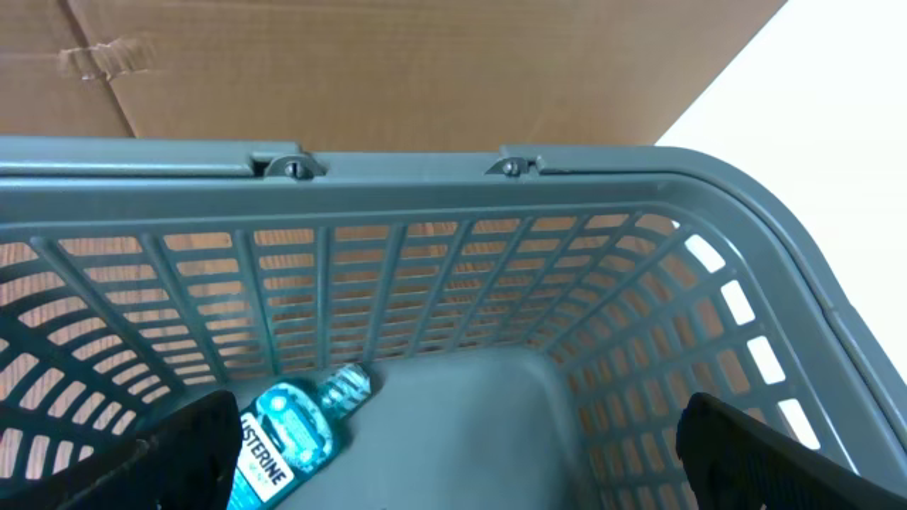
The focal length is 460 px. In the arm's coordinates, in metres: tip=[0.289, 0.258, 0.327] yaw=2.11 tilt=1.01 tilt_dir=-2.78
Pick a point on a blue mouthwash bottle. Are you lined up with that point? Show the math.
Blue mouthwash bottle: at (291, 418)
Where the gripper would land, going straight down: (338, 492)
Gap right in the picture ≈ -0.043 m
Gap up in the picture ≈ 0.045 m
Picture right, in the arm's axes = (cos(yaw), sin(yaw)) = (cos(2.11), sin(2.11)) = (-0.513, 0.858)
Picture up, in the arm's axes = (-sin(yaw), cos(yaw)) = (-0.858, -0.513)
Move = gap right × picture right + gap up × picture up = -0.043 × (-0.513, 0.858) + 0.045 × (-0.858, -0.513) = (-0.017, -0.060) m
Target = tip + move = (0.289, 0.258) + (-0.017, -0.060) = (0.272, 0.198) m
Distance to move = √((-0.017)² + (-0.060)²) = 0.062 m
Lined up (within 0.02 m)? 0.062 ≥ 0.02, so no
